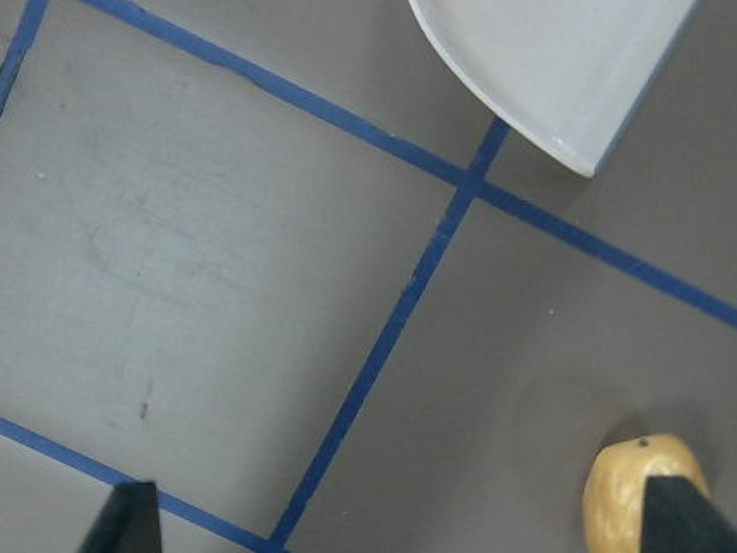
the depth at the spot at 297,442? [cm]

~45.0 centimetres

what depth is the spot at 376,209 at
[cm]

~42.6 centimetres

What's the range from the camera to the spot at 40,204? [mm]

~422 millimetres

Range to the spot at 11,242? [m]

~0.425 metres

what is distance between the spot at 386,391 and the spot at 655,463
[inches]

~5.6 inches

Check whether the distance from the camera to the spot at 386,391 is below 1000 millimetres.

Yes

